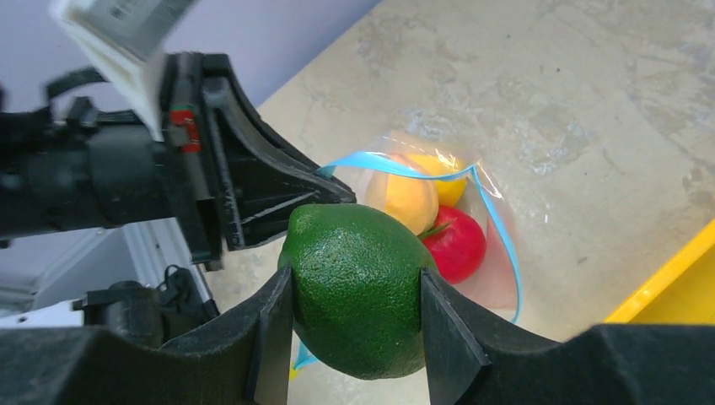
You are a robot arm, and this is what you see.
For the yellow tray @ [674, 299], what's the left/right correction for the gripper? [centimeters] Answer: 27.8 right
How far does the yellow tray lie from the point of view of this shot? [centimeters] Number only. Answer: 32.2
